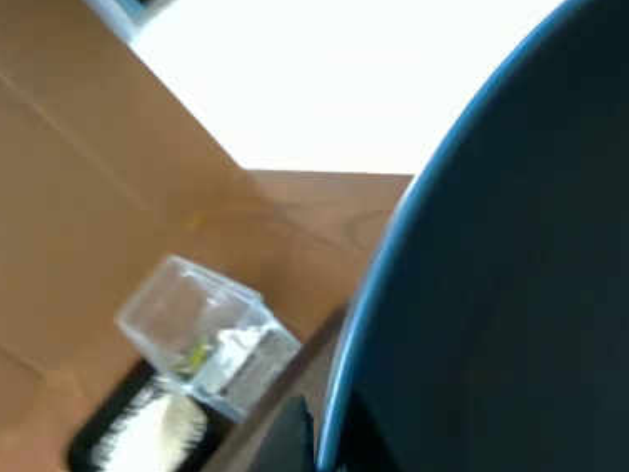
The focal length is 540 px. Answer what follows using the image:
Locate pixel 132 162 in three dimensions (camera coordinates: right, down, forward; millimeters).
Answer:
(-375, -151, 1112)

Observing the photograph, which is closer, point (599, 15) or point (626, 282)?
point (599, 15)

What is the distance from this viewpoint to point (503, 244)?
112 mm

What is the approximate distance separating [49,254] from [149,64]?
430mm

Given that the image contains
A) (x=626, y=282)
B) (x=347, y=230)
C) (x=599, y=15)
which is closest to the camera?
(x=599, y=15)

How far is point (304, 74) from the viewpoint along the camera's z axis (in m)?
0.75

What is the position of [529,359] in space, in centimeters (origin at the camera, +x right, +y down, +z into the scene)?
(4.8, 2.7, 12.0)

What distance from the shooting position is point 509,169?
0.11m

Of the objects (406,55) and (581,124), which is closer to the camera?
(581,124)

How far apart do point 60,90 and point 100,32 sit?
139 mm

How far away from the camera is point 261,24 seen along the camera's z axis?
28.31 inches

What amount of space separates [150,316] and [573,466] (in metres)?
0.77

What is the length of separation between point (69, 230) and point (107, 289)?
0.468 feet

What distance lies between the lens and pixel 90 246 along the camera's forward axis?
3.563 ft

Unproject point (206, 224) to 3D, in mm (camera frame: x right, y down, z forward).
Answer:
(-227, -24, 1135)

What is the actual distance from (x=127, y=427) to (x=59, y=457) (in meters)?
0.18

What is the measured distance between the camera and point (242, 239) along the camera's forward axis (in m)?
0.96

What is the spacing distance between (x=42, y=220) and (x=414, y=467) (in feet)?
3.52

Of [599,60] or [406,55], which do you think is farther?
[406,55]

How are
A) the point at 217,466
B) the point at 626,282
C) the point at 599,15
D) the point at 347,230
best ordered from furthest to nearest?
the point at 347,230
the point at 217,466
the point at 626,282
the point at 599,15

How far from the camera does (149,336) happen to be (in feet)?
2.68

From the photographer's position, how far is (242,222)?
1018 millimetres

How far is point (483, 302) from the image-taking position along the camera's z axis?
0.372 feet
